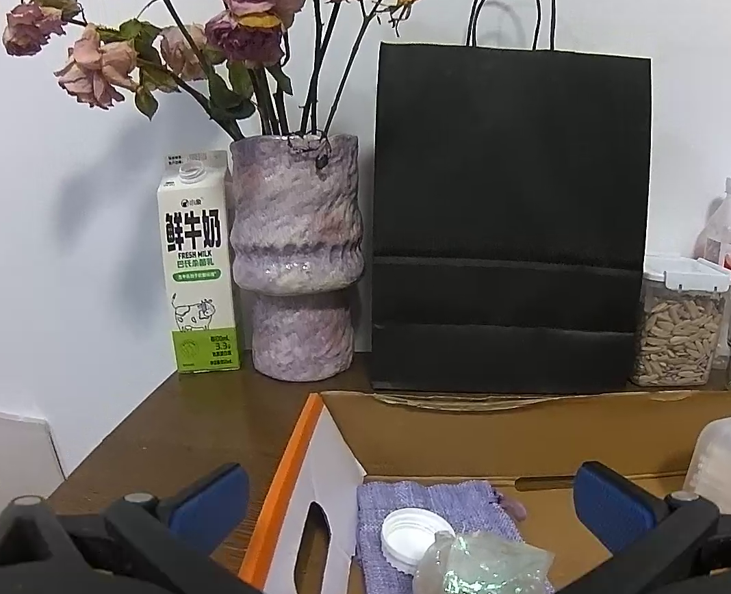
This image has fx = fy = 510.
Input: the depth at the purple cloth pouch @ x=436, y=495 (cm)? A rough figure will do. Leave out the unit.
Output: 31
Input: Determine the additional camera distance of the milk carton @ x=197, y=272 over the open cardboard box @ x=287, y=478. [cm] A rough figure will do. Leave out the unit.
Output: 28
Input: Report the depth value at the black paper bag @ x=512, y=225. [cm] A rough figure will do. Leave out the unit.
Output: 45
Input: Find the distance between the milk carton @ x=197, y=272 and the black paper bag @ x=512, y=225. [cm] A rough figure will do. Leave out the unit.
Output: 32
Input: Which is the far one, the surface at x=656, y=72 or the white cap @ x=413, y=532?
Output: surface at x=656, y=72
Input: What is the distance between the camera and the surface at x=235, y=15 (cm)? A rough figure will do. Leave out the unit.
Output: 34
